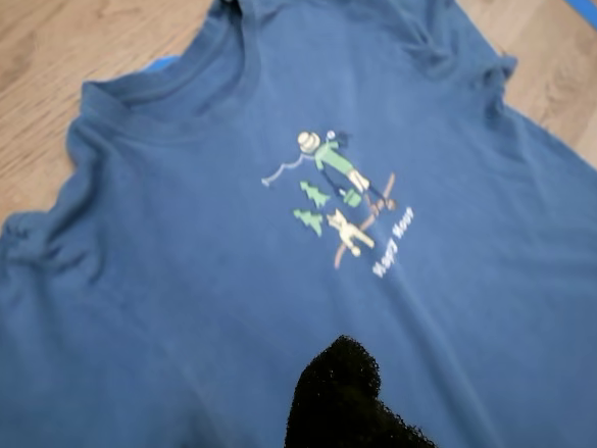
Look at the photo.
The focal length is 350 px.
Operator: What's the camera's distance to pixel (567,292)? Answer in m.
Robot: Roughly 0.314m
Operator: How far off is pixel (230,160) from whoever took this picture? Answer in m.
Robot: Roughly 0.286m
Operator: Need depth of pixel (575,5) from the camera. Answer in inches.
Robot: Roughly 17.0in
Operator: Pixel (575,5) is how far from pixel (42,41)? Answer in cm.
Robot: Roughly 57.6cm
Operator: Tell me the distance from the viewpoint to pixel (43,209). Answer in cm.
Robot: Roughly 24.7cm
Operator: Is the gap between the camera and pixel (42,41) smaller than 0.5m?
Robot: Yes
